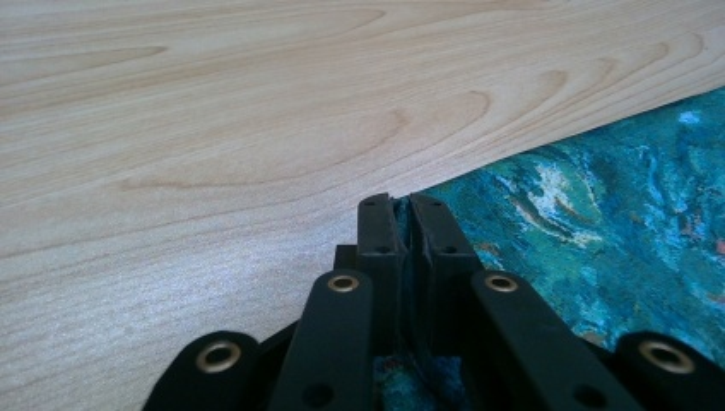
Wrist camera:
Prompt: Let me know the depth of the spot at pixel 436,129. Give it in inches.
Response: 5.7 in

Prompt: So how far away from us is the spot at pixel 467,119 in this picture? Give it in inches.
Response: 5.9 in

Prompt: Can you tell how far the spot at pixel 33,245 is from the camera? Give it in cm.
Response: 9.8 cm

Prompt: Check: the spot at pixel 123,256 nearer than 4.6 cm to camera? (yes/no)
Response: no

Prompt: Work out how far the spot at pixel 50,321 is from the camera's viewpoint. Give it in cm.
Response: 9.0 cm

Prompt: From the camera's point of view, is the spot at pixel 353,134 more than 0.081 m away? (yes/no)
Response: yes

